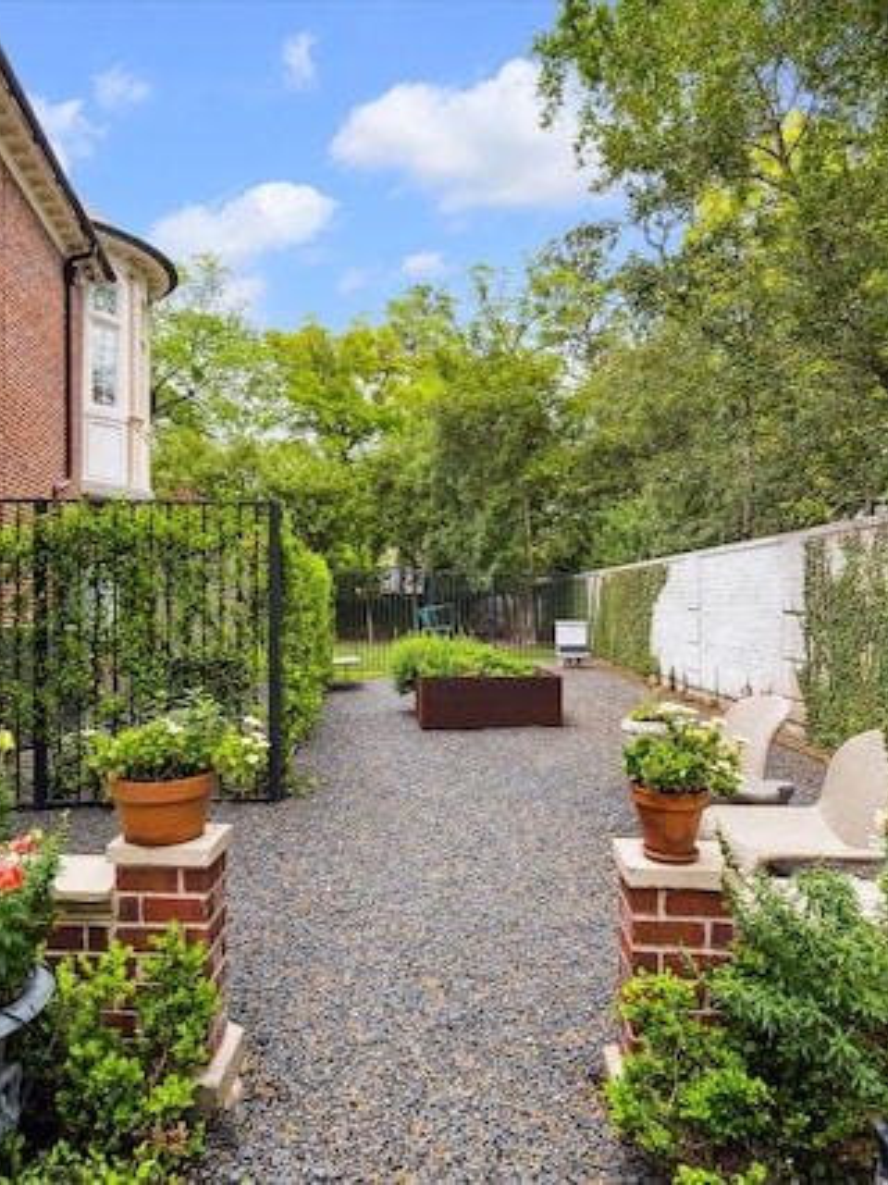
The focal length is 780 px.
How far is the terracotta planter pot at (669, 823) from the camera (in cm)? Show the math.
Edges: (669, 792), (669, 864)
True size ≈ 20.7 cm
Size in pixels = 864 − 792 = 72 px
Distance from the camera = focal length × true size ÷ size in pixels = 780 × 20.7 ÷ 72 = 224.2 cm
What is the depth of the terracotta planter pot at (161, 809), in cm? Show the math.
Edges: (107, 785), (216, 785)
True size ≈ 31.9 cm
Size in pixels = 216 − 107 = 109 px
Distance from the camera = focal length × true size ÷ size in pixels = 780 × 31.9 ÷ 109 = 228.3 cm
